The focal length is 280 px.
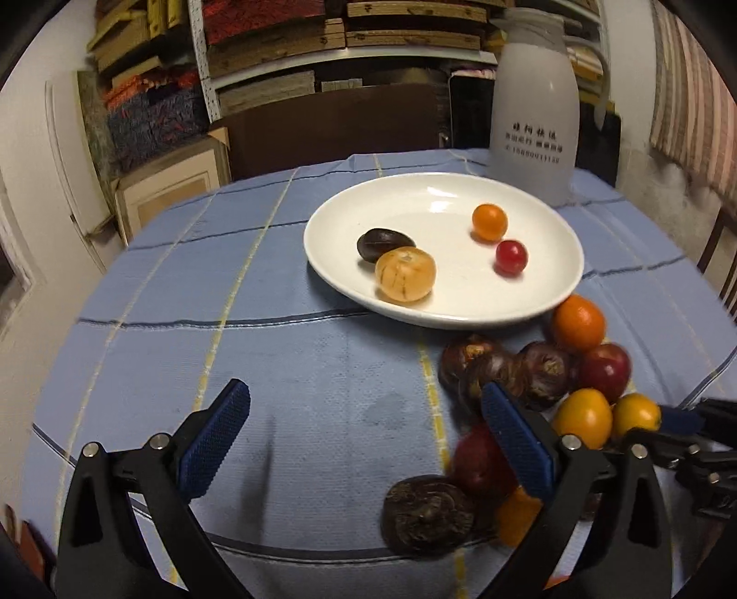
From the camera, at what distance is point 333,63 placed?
2.643 feet

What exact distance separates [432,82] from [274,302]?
1161 mm

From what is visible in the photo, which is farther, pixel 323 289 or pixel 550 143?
pixel 550 143

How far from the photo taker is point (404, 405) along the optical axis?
0.157 metres

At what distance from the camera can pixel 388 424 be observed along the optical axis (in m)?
0.150

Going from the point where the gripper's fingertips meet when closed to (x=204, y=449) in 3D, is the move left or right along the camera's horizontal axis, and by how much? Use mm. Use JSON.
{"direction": "left", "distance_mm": 49}

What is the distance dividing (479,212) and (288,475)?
260 millimetres

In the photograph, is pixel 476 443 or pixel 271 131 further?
pixel 271 131

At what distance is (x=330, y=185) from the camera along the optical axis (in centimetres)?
41.7

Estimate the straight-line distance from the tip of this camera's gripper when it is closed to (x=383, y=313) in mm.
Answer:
53

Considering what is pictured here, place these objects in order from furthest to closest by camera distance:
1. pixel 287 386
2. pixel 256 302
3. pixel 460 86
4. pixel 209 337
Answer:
pixel 460 86
pixel 256 302
pixel 209 337
pixel 287 386

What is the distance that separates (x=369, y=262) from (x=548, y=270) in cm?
16.3

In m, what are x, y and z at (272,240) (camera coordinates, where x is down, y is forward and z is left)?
(-0.073, 0.311, 0.106)

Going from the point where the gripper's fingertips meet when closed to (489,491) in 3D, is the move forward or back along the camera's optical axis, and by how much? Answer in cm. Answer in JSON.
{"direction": "back", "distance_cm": 3.6}

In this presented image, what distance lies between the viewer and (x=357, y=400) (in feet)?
0.534

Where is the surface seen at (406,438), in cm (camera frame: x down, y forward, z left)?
(7.4, 14.2, -2.3)

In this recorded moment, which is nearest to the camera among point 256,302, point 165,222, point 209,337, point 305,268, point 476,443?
point 476,443

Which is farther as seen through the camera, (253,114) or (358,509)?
(253,114)

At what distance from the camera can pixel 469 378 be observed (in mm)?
135

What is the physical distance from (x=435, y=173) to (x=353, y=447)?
1.064 feet

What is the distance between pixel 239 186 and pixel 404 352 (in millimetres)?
484

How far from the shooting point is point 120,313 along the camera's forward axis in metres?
0.246

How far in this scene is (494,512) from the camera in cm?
9.7

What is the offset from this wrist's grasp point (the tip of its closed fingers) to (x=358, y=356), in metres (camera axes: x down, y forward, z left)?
(0.001, 0.055, 0.004)

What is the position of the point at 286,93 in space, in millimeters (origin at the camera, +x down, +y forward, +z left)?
(-820, 855, 305)

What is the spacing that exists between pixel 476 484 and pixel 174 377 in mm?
217

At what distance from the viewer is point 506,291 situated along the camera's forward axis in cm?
20.5
